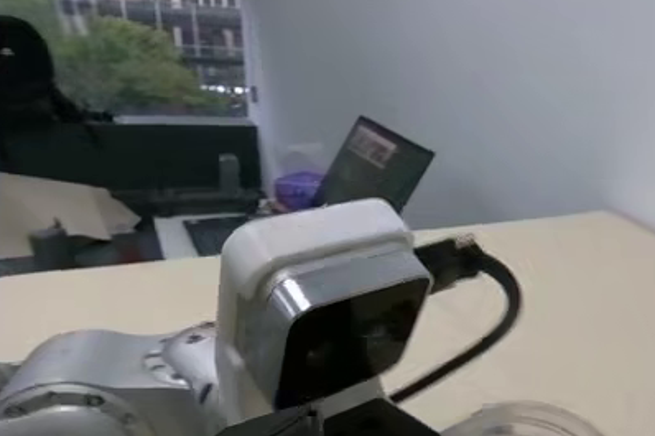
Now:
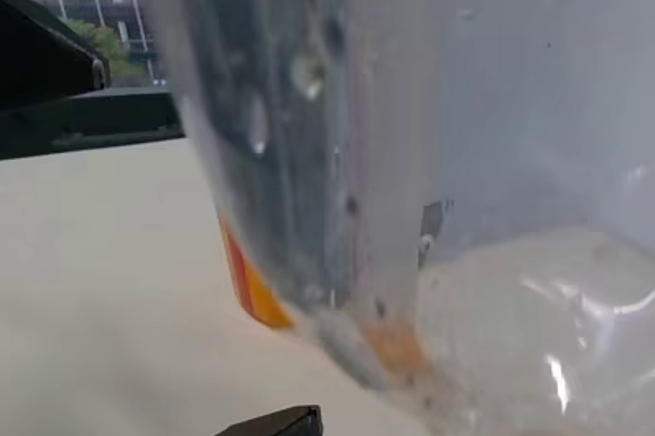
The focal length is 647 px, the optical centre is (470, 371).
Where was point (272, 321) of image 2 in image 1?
hidden
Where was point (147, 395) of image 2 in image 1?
out of view
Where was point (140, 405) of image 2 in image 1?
out of view
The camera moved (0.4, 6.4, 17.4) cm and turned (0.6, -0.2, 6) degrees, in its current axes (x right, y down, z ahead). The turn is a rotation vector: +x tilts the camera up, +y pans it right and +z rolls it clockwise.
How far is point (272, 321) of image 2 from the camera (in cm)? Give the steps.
In image 1: hidden, so can't triangulate
Depth ≈ 28.7 cm
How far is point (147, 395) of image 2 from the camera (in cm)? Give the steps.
In image 1: out of view, so can't triangulate
Depth ≈ 23.3 cm
